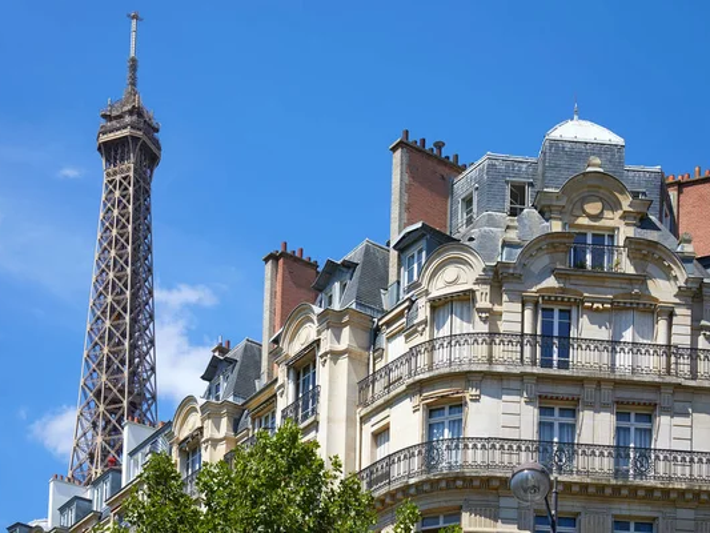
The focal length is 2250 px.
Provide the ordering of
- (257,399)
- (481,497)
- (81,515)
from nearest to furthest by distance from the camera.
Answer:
(481,497), (257,399), (81,515)

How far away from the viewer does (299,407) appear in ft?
157

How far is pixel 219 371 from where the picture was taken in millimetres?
55192

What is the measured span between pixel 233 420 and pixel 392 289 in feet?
21.5

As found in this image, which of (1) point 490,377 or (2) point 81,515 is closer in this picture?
(1) point 490,377

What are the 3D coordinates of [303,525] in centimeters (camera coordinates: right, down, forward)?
(-92, 458, 3972)

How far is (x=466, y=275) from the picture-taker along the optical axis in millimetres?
44497

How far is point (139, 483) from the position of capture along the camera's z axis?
182ft

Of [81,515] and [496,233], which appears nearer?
[496,233]

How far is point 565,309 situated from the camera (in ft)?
145

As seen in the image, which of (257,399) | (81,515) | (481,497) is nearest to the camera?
(481,497)

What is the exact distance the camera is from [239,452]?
136 feet

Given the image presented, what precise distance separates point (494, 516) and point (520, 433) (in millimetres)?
1817

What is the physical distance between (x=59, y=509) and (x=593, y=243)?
2512 centimetres

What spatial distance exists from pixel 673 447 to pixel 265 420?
10.9m

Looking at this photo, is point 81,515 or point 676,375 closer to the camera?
point 676,375

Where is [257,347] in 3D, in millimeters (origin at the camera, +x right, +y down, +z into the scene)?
(-2343, 1942, 54191)

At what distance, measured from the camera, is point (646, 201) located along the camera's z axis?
4524 cm

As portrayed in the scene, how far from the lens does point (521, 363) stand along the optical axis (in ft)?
143

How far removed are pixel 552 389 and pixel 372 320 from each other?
5179mm

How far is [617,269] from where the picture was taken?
4455 cm

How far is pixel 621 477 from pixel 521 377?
2723 mm

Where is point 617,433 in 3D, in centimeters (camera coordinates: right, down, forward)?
(505, 322, 4327)
